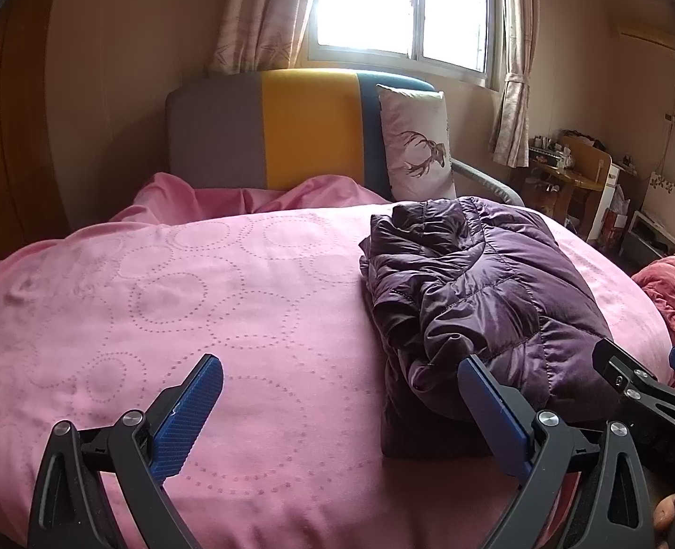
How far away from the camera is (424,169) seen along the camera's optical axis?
105.2cm

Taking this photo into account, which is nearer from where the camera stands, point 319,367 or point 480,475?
point 480,475

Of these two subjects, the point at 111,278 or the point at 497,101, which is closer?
the point at 111,278

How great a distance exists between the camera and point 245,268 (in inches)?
14.66

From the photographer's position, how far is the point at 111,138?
96.4 centimetres

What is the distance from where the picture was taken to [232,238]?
0.440 meters

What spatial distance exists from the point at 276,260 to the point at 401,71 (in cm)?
141.0

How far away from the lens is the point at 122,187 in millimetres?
1098

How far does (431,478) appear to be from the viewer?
0.527ft

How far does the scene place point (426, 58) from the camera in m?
1.247

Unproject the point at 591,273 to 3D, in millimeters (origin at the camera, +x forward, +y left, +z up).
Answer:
(405, -487, 4)

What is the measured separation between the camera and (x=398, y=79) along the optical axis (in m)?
1.040

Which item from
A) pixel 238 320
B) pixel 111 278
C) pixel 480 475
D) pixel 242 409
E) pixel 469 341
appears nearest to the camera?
pixel 469 341

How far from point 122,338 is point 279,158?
3.021 feet

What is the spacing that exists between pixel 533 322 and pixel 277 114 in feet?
3.571

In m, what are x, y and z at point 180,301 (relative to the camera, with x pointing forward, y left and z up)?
(0.312, 0.187, -0.032)

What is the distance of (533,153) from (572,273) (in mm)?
1794

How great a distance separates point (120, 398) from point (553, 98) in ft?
8.719

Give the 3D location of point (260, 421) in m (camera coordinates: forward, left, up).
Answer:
(0.199, 0.059, -0.112)

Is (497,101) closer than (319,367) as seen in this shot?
No

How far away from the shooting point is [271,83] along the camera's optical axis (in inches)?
36.47

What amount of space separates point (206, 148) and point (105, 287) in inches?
31.24

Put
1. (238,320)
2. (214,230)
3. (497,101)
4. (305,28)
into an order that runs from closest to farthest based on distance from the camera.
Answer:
(238,320) < (214,230) < (305,28) < (497,101)
